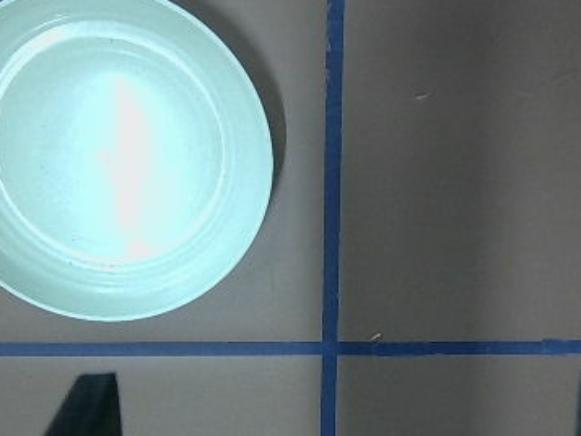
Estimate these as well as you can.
**Question:** Check: the plate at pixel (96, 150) lies to the left of the end effector? Reply YES or NO.
**Answer:** YES.

**Question:** After a 15 inches push forward along its pointing axis, is the end effector still shy of the plate? Reply YES or NO.
**Answer:** NO.

